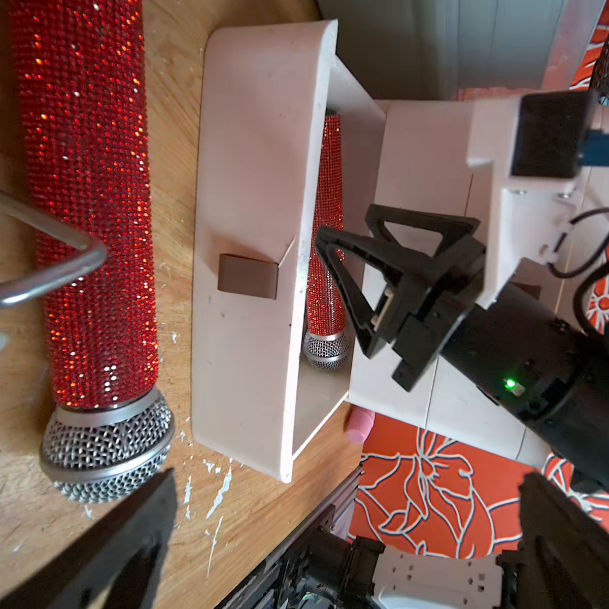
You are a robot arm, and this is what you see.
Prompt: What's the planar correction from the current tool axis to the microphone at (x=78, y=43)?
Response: left by 3.6 inches, up by 4.2 inches

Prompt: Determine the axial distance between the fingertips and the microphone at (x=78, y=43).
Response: 3.2 inches

